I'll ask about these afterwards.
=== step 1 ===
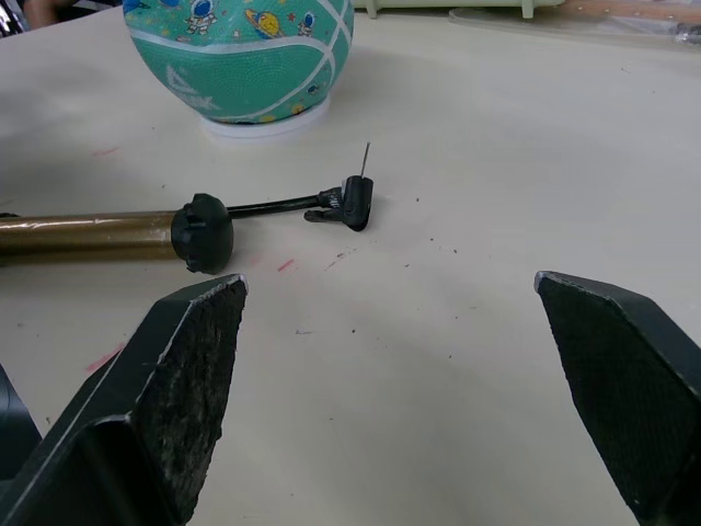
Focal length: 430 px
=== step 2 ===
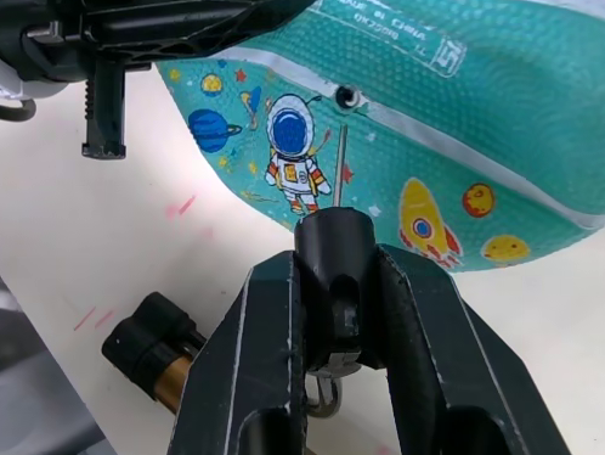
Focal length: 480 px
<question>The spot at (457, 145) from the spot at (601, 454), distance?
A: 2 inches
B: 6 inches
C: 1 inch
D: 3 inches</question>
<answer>B</answer>
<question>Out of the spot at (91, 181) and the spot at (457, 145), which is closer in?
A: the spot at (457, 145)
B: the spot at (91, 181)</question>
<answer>A</answer>
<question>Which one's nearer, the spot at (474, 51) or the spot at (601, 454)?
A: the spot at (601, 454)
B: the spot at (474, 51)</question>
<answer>B</answer>
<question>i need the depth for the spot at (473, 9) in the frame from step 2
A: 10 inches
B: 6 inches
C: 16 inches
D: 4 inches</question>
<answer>D</answer>
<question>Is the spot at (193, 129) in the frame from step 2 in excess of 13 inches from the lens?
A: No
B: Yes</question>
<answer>A</answer>
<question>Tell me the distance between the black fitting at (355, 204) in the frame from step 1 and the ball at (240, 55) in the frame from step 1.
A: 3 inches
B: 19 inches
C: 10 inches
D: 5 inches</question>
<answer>D</answer>
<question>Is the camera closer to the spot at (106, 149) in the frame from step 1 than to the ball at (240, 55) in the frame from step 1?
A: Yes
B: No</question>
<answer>B</answer>
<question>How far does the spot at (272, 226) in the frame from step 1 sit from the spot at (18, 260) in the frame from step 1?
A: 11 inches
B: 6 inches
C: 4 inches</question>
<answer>B</answer>
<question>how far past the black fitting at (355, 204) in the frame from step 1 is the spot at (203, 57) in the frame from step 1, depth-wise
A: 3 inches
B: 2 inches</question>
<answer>B</answer>
